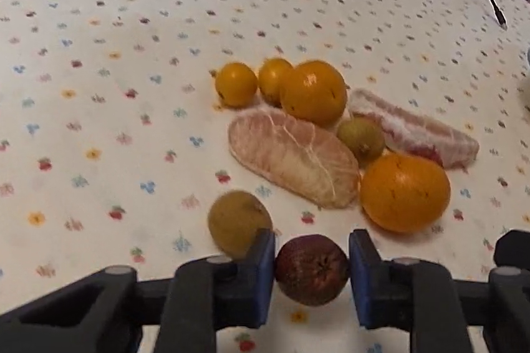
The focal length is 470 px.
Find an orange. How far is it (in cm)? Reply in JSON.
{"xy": [404, 193], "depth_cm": 21.2}
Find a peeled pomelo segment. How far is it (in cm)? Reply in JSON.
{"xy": [276, 145], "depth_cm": 23.5}
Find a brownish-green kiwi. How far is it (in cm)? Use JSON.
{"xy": [234, 219], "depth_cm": 18.6}
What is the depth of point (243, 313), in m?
0.10
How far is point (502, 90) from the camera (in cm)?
39.4
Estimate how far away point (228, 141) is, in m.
0.25
